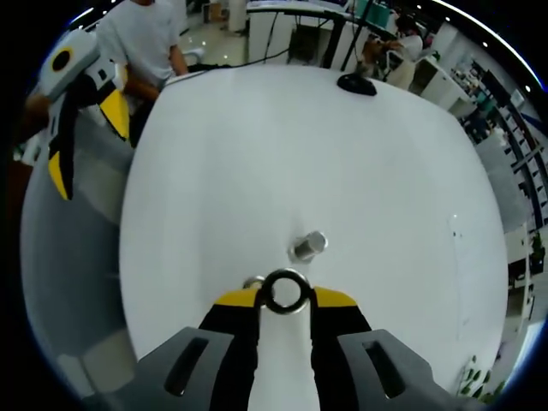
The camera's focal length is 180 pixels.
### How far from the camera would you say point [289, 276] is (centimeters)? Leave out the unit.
12.4

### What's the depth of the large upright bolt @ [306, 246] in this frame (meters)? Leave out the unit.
0.145

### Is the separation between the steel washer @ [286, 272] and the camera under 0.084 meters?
nope

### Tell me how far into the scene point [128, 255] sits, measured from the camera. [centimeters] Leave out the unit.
17.4

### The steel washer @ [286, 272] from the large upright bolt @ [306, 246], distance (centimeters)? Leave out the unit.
3.0

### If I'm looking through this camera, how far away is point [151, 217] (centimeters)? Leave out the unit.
19.6

